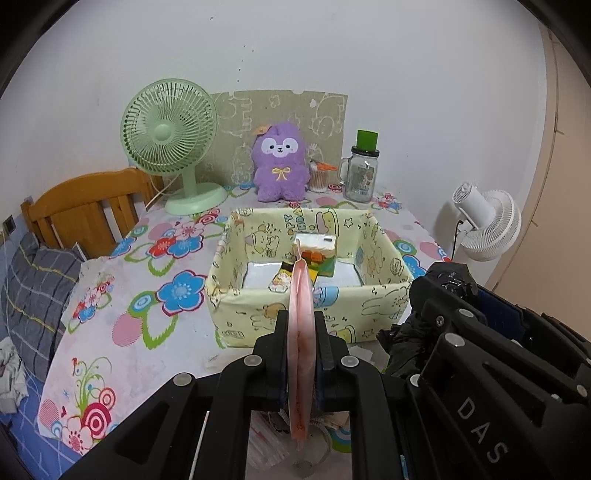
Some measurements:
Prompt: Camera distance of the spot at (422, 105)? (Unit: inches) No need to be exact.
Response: 20 inches

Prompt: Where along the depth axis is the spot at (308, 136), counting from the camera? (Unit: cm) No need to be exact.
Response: 58 centimetres

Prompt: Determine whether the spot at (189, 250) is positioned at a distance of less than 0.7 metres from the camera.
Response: Yep

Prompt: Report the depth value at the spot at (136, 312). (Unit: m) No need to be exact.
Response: 0.26 metres

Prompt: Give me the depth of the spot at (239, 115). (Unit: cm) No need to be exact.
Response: 52 centimetres

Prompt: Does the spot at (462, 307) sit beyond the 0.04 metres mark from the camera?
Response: Yep

